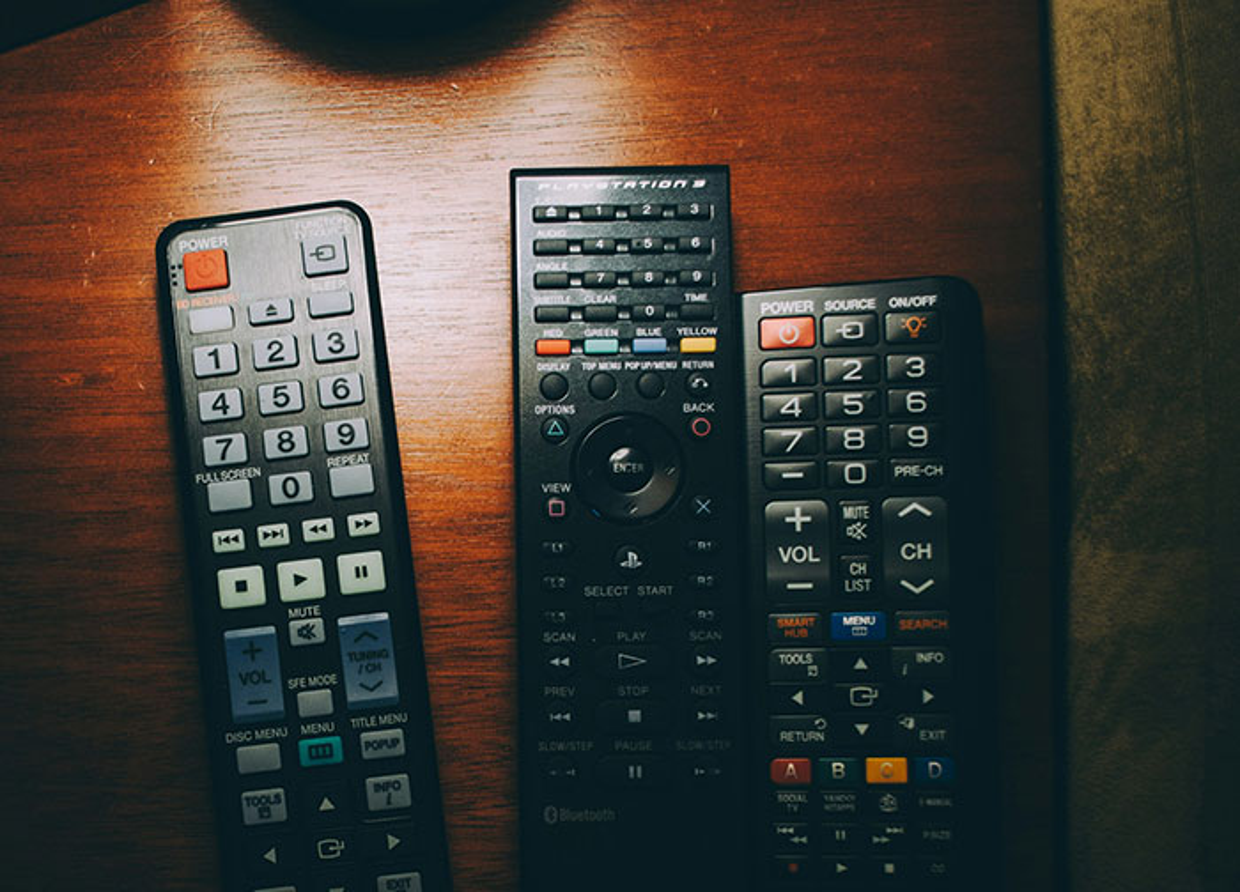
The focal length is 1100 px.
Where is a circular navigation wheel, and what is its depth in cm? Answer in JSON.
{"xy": [627, 468], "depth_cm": 25.5}
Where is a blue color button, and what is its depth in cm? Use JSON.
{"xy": [254, 675], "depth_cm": 25.8}
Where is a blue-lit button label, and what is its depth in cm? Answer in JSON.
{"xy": [367, 661], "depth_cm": 25.7}
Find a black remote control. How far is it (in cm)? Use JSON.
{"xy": [868, 586], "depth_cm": 24.9}
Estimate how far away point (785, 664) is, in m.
0.249
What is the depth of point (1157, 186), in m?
0.249
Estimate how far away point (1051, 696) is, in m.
0.263
